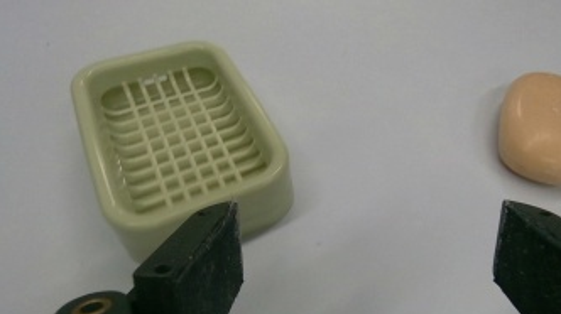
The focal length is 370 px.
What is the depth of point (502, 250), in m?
0.095
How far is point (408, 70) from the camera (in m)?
0.271
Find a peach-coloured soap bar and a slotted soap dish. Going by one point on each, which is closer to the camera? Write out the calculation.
Peach-coloured soap bar: pixel (550, 113), depth ≈ 21.3 cm
Slotted soap dish: pixel (186, 151), depth ≈ 19.0 cm
Comparison: 19.0 < 21.3
Closer: slotted soap dish
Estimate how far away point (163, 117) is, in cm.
20.7
